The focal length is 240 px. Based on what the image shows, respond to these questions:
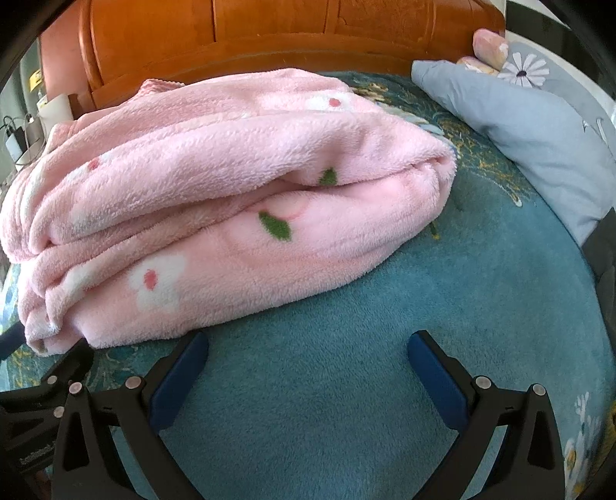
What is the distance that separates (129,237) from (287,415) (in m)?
0.100

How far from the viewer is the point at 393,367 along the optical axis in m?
0.095

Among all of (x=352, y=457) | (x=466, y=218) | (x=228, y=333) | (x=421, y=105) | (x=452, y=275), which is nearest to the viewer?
(x=352, y=457)

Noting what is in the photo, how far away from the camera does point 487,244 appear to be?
0.459 ft

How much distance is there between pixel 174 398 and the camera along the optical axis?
0.066m

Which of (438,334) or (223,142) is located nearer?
(223,142)

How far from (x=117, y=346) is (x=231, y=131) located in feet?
0.400

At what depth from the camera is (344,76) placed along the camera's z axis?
406 millimetres

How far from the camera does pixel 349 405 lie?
8.6 cm

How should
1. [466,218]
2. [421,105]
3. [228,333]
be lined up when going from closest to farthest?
[228,333] → [466,218] → [421,105]

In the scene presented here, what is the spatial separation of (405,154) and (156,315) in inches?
5.42

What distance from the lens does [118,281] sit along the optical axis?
0.271 feet

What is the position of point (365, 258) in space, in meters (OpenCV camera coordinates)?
(0.029, -0.003, 0.114)

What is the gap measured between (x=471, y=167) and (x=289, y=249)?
0.806 ft

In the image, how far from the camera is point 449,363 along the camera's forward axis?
72 mm

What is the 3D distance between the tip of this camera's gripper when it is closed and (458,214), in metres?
0.144

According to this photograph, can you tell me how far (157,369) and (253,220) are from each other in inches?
2.88

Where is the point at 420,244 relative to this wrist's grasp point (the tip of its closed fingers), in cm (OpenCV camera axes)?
(7.1, -4.9, 0.9)

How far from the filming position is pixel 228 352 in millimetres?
98

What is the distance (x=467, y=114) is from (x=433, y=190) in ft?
1.120

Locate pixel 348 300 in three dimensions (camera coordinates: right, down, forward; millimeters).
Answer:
(20, 18, 115)

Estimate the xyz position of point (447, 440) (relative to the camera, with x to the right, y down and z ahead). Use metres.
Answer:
(0.065, 0.082, 0.072)

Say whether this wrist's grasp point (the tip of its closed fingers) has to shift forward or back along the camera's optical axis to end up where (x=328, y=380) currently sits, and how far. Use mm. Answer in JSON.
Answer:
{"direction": "back", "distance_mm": 37}

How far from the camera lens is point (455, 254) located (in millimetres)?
134

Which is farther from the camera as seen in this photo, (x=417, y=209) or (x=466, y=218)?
(x=466, y=218)

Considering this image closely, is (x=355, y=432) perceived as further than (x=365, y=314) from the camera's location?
No

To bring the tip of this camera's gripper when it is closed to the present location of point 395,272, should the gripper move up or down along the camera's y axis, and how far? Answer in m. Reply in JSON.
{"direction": "up", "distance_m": 0.032}
